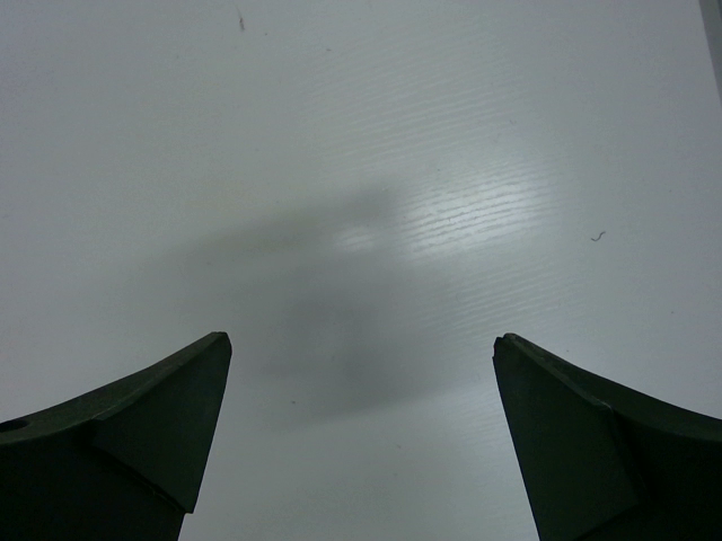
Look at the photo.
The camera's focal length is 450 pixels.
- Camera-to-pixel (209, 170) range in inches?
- 11.2 inches
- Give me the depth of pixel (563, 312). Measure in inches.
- 11.2 inches
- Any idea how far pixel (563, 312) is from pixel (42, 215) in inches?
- 13.7 inches
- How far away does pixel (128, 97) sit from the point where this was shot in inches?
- 11.0 inches
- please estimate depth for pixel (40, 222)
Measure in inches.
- 11.5 inches
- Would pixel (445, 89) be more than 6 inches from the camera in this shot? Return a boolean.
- true
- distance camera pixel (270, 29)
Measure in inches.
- 10.8 inches
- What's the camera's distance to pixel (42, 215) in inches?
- 11.4 inches
